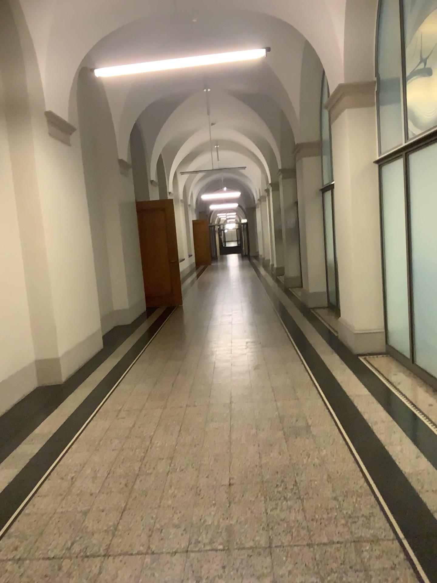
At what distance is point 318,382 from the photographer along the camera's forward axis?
4746mm

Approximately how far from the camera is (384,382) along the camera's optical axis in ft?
15.1

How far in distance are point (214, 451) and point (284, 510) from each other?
901 mm

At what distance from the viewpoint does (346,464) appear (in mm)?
3061

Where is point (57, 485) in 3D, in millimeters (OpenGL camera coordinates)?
(-1028, -1235, -3076)

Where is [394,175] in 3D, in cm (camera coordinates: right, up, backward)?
(174, 114, -486)

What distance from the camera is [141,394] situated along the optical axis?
15.6 ft

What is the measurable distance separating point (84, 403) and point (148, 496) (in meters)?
1.98

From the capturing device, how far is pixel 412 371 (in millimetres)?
4867

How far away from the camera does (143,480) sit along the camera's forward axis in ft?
10.1

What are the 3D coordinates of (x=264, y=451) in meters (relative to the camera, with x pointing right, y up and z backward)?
(0.31, -1.11, -3.36)

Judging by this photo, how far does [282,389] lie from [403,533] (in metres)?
2.30

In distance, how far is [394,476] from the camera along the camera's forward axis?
9.47 feet

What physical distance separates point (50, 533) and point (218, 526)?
892 mm

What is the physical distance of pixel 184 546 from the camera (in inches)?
94.1

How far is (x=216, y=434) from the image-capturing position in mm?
3703
